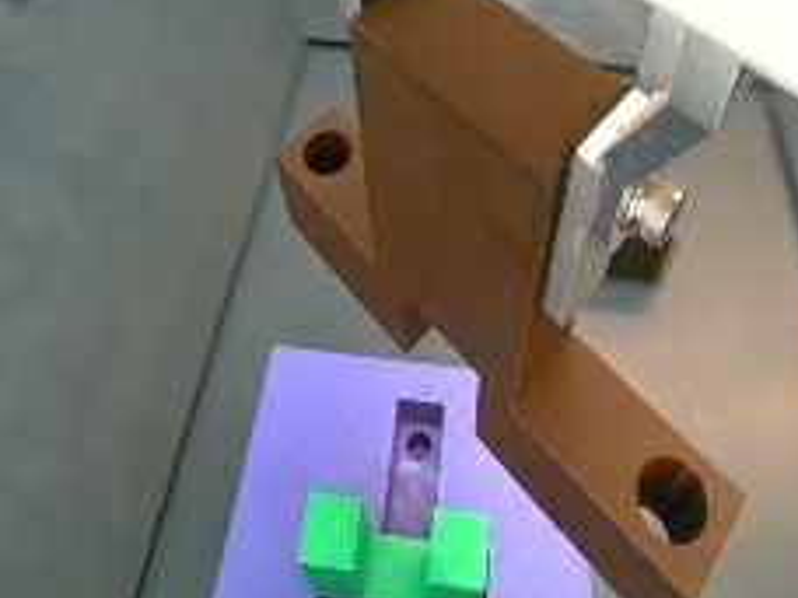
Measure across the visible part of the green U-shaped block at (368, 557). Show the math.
Real span ≈ 10.2 cm
Edge pixels: (298, 547), (489, 575)
Apparent span = √((489 − 298)² + (575 − 547)²) = 193 px
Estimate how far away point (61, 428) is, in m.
0.366
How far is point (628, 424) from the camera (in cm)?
17.4
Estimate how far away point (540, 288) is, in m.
0.141
